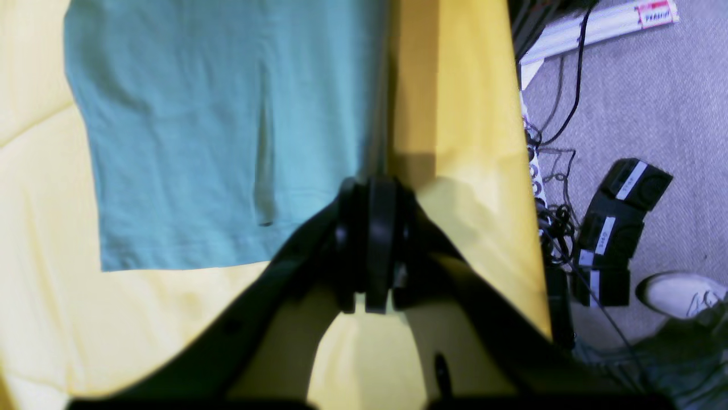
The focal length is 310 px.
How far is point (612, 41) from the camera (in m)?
0.74
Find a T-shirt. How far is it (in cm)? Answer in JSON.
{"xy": [215, 124], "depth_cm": 19.5}
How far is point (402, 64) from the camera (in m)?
0.16
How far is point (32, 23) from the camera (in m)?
0.23
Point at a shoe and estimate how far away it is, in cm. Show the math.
Location: (677, 290)
Edges: (676, 318), (684, 272)
Size in pixels = sqrt((684 - 676)**2 + (318 - 272)**2) = 47 px
Physical size ~ 11.6 cm
Depth = focal length * physical size / size in pixels = 310 * 11.6 / 47 = 76.5 cm
